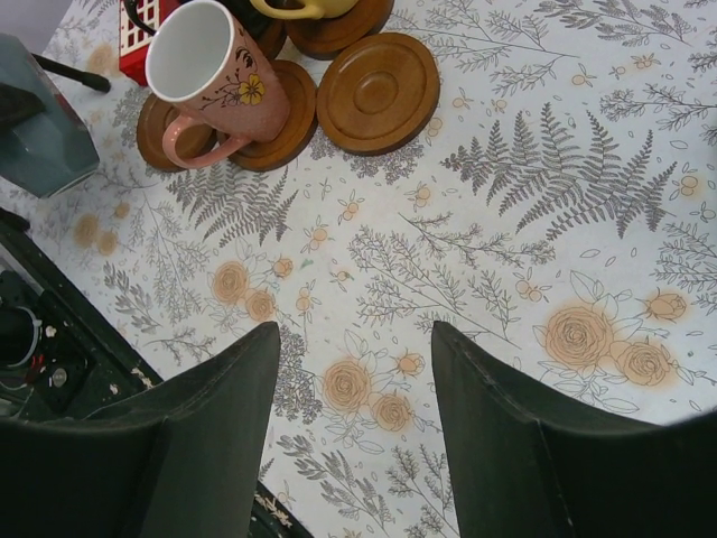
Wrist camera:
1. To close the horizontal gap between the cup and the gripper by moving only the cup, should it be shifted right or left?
Right
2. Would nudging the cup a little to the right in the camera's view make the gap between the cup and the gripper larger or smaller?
Smaller
